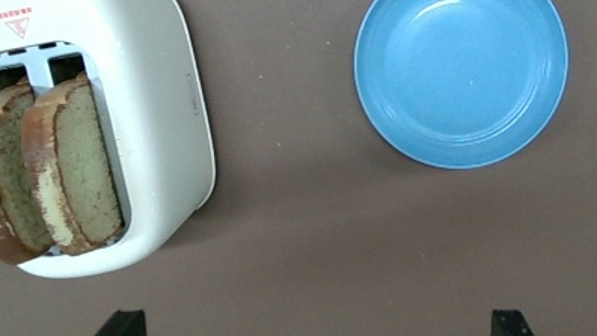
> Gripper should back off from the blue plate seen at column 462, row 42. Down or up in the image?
Down
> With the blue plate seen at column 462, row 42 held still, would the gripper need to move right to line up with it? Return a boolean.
True
